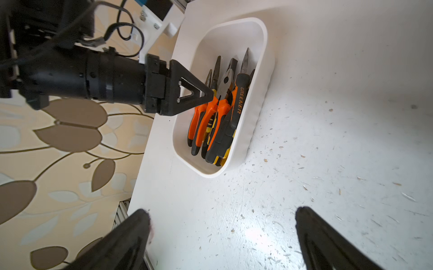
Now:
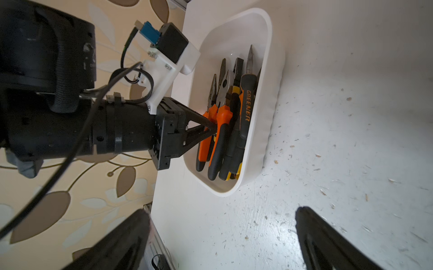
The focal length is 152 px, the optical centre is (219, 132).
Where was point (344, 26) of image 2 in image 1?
[330, 50]
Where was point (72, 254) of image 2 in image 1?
[30, 253]
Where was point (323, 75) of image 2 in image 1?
[311, 88]
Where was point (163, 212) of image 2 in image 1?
[144, 208]
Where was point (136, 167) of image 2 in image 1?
[116, 161]
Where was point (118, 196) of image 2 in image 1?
[93, 190]
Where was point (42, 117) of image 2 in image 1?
moved
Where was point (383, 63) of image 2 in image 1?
[358, 84]
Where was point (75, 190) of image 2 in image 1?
[43, 181]
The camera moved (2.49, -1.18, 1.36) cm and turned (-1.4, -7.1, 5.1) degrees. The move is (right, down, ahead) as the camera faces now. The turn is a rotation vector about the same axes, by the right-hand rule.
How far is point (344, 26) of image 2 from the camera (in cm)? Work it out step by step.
Match in image 1: (330, 50)
Lens distortion: small, but non-square pixels can throw off triangulation
Depth ~ 17.3 cm
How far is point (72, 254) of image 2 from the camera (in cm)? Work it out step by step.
Match in image 1: (30, 253)
Lens distortion: small, but non-square pixels can throw off triangulation
Depth ~ 50.6 cm
